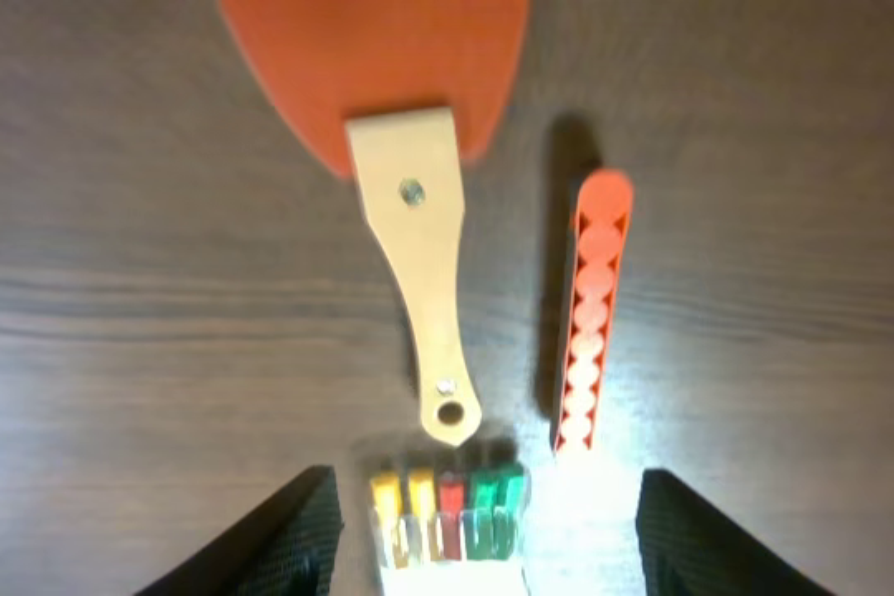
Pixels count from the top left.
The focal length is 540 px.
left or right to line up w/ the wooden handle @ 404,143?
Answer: left
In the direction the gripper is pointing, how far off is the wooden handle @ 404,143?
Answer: 10.3 centimeters
